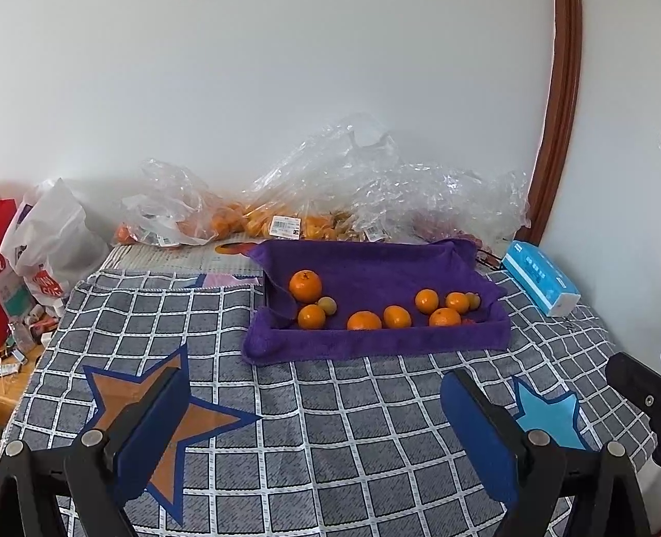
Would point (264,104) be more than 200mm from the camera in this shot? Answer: Yes
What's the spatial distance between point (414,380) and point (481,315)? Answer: About 174mm
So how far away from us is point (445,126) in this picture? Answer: About 603mm
